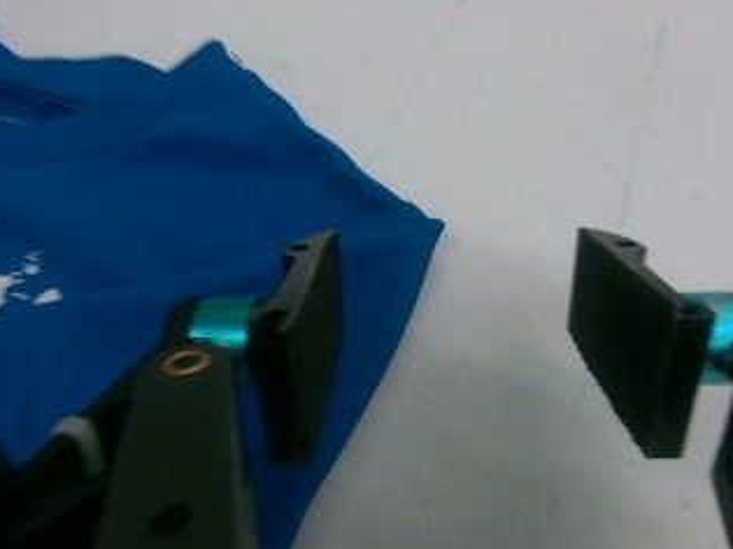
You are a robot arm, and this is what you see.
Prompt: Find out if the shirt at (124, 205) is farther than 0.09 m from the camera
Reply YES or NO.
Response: YES

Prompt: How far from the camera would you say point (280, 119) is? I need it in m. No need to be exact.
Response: 0.15 m

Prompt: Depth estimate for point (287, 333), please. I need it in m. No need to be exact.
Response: 0.07 m

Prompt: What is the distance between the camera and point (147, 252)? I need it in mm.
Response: 135 mm

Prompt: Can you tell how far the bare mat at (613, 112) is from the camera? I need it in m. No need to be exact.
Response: 0.15 m

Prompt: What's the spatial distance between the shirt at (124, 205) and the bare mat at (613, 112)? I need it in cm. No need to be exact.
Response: 15 cm

